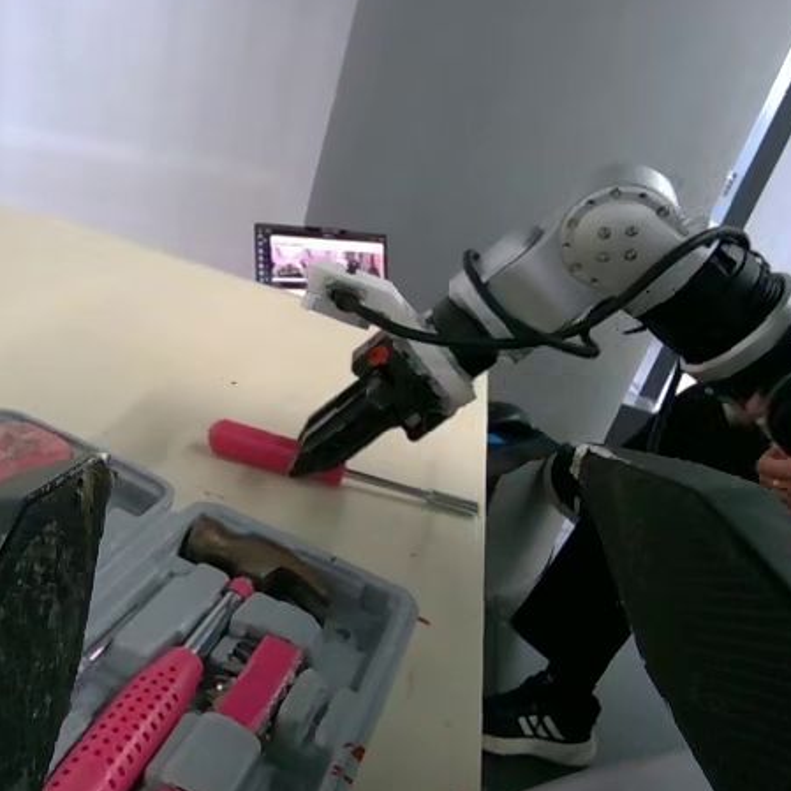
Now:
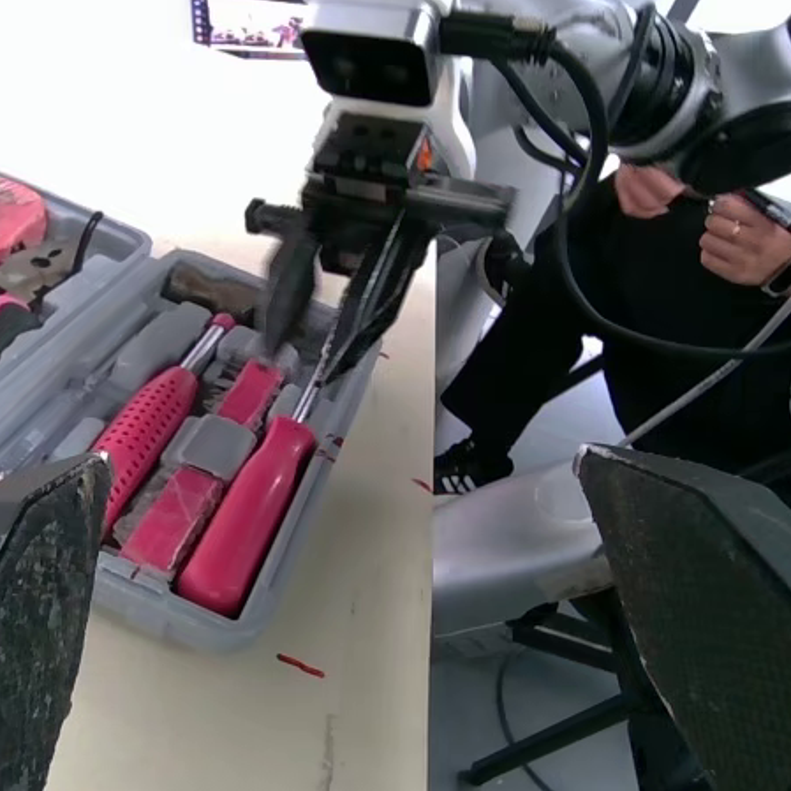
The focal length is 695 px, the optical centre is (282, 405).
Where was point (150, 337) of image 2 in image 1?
[157, 608]
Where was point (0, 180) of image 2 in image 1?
[30, 428]
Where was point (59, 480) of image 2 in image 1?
on the gripper
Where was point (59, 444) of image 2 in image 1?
hidden
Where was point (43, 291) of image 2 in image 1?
hidden
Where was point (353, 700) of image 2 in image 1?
out of view
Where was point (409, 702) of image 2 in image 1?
out of view
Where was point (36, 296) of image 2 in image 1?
hidden
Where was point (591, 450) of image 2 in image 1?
on the gripper
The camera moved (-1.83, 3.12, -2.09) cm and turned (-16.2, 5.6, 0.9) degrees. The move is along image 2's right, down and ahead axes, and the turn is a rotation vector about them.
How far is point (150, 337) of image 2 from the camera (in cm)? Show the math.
Same point in image 1: (157, 608)
Lens distortion: small
Without the rotation = (157, 608) rotated by (16.2, -5.6, -0.9) degrees = (93, 410)
Shift in y = 410 - 337 = 73 px
Pixels from centre = 410 - 405 = 5 px
Depth = (focal length * move down - pixels from centre * move ahead) / shift = (695 * 3.12 - 5 * (-2.09)) / 73 = (2168.4 - (-10.45)) / 73 = 2178.85 / 73 = 29.8 cm
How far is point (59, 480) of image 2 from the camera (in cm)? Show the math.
Same point in image 1: it moves with the camera, so can't triangulate
Depth by eye ~ 8.3 cm
